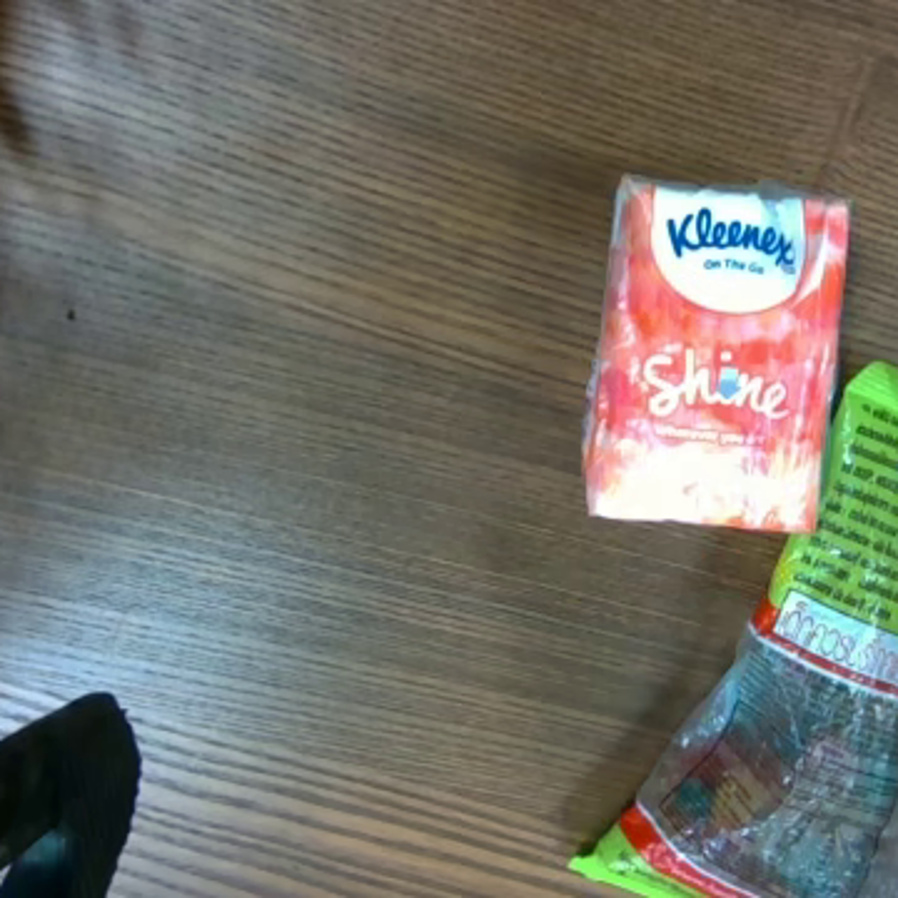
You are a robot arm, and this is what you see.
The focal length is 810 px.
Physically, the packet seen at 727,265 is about 2.9 inches in length.
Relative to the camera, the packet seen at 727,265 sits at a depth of 6.7 inches.
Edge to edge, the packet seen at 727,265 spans 2.0 inches.
